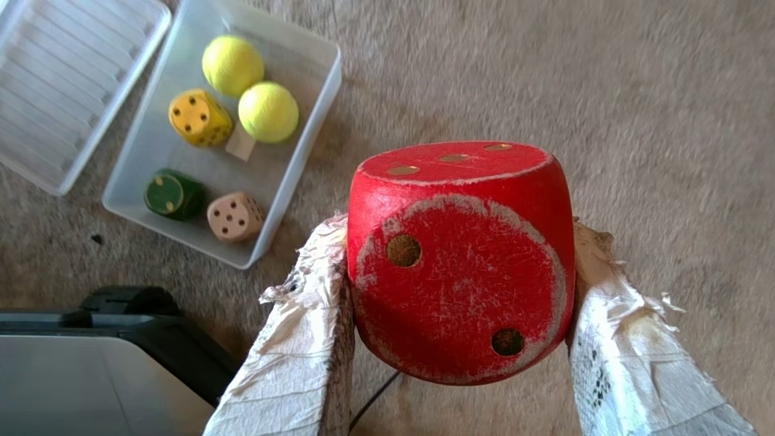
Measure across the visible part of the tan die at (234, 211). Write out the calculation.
Actual size ~ 5.7 cm
Endpoints: (231, 193), (240, 241)
Apparent size = sqrt((240 - 231)**2 + (241 - 193)**2) = 49 px
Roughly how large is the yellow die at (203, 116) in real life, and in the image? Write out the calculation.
Actual size ~ 5.8 cm
Endpoints: (182, 138), (217, 102)
Apparent size = sqrt((217 - 182)**2 + (138 - 102)**2) = 50 px
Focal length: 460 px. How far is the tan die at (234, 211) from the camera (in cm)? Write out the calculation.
Distance = focal length * actual size / apparent size = 460 * 5.7 / 49 = 53.5 cm
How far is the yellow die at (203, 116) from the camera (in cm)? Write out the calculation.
Distance = focal length * actual size / apparent size = 460 * 5.8 / 50 = 53.4 cm
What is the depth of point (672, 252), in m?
0.593
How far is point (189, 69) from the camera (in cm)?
55.0
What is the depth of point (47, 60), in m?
0.572
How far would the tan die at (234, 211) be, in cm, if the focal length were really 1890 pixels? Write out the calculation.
Distance = focal length * actual size / apparent size = 1890 * 5.7 / 49 = 219.9 cm
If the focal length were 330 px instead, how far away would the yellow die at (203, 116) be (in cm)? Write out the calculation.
Distance = focal length * actual size / apparent size = 330 * 5.8 / 50 = 38.3 cm
